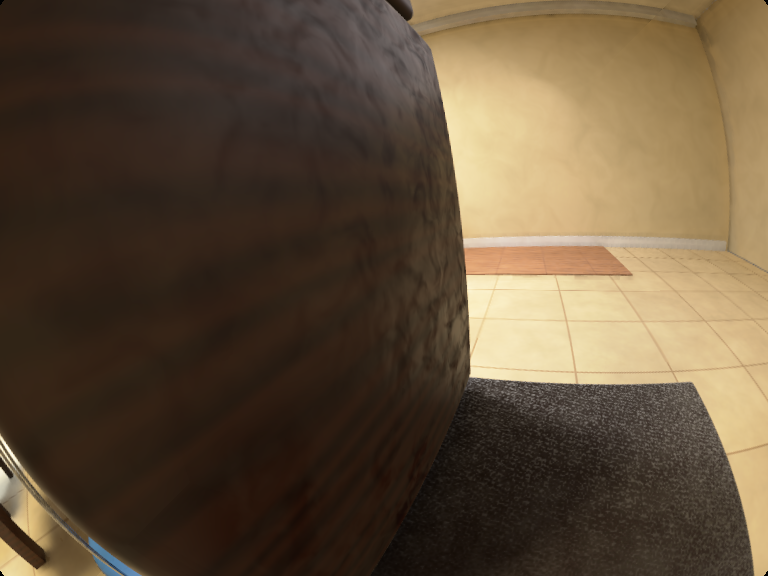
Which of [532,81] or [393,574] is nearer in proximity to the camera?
[393,574]

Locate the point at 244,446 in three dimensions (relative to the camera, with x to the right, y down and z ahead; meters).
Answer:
(-0.051, 0.058, 0.086)

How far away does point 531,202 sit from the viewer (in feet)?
9.737

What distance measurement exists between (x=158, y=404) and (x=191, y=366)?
16 mm

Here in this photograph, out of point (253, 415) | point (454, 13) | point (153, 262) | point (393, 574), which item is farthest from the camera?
point (454, 13)

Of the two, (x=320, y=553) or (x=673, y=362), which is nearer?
(x=320, y=553)

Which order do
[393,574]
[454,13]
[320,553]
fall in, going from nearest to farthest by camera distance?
1. [320,553]
2. [393,574]
3. [454,13]

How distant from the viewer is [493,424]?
0.363 m

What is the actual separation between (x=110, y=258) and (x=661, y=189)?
13.229 ft

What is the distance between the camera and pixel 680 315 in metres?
1.077

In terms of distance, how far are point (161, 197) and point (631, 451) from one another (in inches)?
19.04

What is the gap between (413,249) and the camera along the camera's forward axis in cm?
21.8

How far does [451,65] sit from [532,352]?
3413 millimetres

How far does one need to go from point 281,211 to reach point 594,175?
362.6 cm

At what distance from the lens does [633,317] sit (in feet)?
4.057

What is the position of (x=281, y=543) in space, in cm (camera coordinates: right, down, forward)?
(-4.9, 12.1, 9.2)

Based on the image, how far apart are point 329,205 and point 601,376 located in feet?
4.233

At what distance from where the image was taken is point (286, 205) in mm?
107

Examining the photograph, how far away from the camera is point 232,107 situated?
7.9 cm

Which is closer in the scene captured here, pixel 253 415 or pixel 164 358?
pixel 164 358

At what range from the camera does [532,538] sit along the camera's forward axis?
18.6cm

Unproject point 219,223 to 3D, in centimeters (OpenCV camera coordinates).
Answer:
(-5.3, -2.1, 8.1)

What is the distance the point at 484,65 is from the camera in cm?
257.0
